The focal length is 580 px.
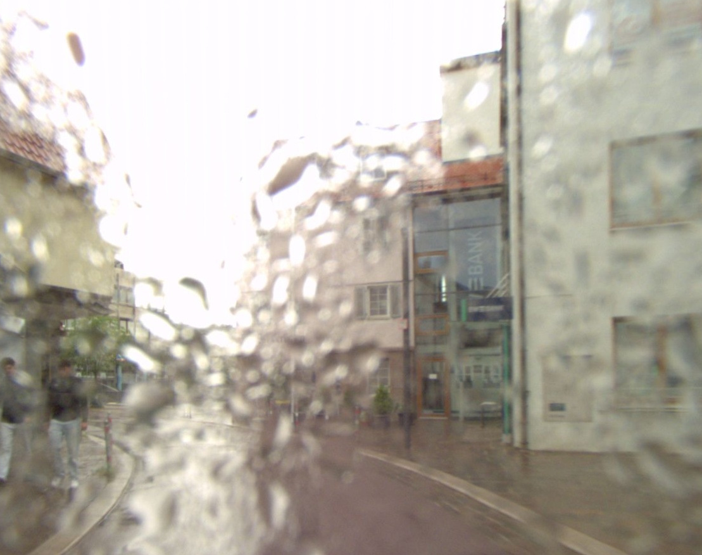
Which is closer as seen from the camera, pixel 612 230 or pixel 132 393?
pixel 612 230

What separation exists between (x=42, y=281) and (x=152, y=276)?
5892 cm

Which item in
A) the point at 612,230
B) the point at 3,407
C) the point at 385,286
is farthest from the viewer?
the point at 385,286

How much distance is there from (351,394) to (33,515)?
11569mm

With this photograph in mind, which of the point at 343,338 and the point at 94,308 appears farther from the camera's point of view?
the point at 343,338

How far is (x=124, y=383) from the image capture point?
5610cm

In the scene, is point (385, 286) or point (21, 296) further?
point (385, 286)

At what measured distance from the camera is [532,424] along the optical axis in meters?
11.2

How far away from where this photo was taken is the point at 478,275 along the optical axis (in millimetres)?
22544

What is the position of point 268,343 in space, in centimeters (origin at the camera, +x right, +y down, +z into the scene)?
(-333, 263, 2230)

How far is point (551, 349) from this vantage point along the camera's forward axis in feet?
37.8

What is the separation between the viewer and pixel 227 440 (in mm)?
15159

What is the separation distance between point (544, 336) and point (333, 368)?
11188mm

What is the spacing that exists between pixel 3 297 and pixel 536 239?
9.81 metres

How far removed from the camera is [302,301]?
2232 cm

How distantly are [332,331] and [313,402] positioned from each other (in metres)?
3.01

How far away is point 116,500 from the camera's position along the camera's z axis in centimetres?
753

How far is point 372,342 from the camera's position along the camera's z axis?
2145 centimetres

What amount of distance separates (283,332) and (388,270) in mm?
4642

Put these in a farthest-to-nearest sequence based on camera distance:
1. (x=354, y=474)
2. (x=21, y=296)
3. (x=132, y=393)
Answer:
(x=132, y=393) > (x=21, y=296) > (x=354, y=474)

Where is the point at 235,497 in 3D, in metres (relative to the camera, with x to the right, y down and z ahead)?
(-1.70, 3.18, 7.84)

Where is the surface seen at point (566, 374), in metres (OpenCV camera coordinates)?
(3.98, 1.88, 11.26)

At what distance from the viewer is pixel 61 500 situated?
7417 millimetres
